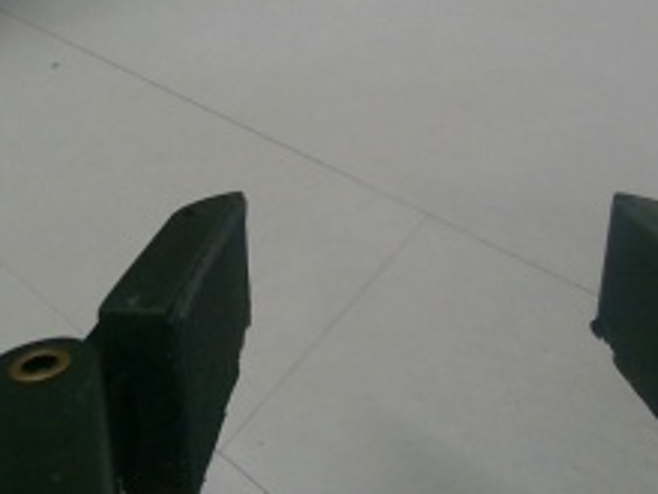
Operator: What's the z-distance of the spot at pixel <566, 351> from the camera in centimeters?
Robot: ~16.7 cm.
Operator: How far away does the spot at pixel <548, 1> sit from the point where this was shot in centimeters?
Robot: ~26.4 cm.
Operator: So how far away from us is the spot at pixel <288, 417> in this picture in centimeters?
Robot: ~17.1 cm.
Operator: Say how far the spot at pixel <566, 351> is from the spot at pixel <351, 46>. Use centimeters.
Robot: ~15.9 cm.
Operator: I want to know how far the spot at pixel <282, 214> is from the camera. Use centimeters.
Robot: ~21.6 cm.
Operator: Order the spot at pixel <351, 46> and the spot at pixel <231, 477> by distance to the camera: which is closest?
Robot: The spot at pixel <231, 477>.
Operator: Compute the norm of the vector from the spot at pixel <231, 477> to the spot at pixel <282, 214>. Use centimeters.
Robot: ~8.5 cm.
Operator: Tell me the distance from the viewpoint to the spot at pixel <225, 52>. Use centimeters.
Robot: ~28.1 cm.
